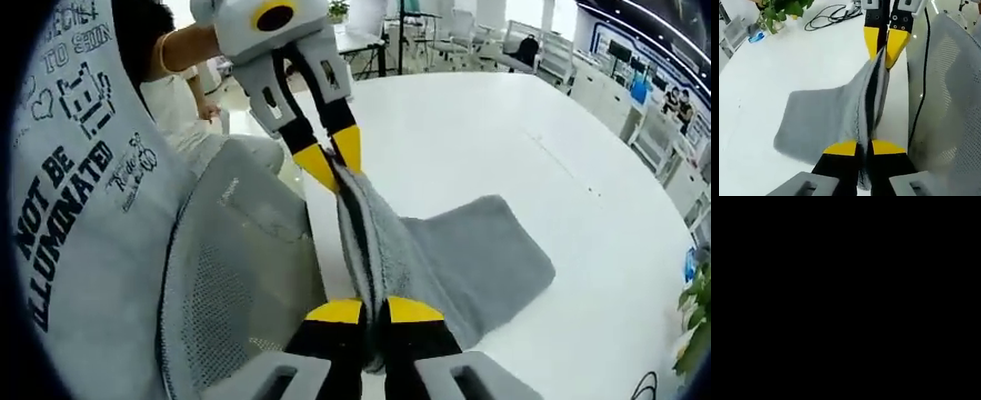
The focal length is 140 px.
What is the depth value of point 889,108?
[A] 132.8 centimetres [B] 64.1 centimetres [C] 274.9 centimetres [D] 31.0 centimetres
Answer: D
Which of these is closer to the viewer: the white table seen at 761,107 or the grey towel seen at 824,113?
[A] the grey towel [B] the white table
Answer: A
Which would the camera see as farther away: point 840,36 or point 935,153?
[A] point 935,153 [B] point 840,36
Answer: B
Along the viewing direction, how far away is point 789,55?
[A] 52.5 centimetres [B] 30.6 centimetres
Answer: A
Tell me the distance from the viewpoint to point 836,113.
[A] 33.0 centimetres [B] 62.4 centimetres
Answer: A
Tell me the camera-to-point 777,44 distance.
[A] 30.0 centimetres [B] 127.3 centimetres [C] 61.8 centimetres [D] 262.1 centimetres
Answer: C
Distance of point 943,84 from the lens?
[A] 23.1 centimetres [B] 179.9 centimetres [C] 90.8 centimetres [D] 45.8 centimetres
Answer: A
